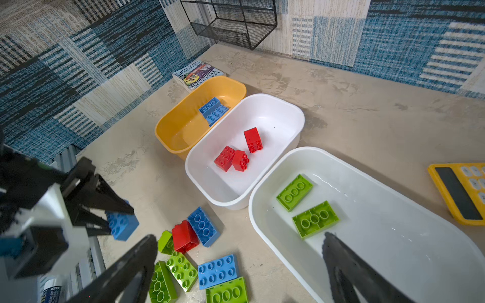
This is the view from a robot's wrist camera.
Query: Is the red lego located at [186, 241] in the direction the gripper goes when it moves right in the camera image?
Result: no
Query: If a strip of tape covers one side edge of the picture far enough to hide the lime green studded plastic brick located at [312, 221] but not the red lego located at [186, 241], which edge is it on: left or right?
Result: right
